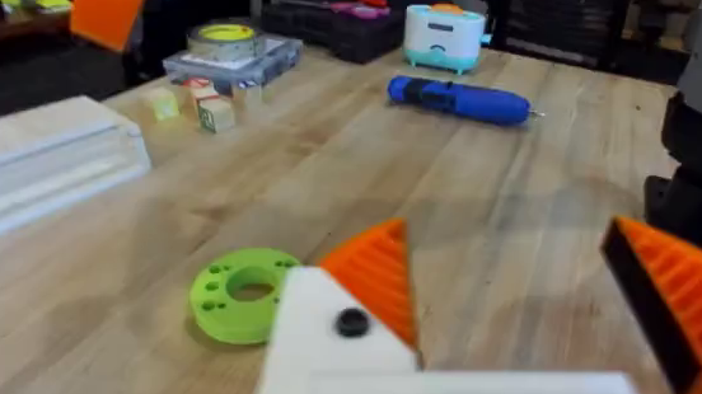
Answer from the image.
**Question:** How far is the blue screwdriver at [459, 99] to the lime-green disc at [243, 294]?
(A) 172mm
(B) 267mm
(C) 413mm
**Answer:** C

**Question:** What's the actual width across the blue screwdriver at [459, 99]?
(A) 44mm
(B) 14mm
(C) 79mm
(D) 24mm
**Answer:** A

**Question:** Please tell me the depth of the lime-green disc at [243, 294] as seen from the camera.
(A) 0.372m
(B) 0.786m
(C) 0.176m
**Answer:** A

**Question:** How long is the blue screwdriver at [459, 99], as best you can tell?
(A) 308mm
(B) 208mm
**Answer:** B

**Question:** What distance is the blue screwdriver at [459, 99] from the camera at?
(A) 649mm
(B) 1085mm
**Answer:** A

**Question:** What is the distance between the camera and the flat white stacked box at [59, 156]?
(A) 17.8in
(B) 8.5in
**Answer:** A

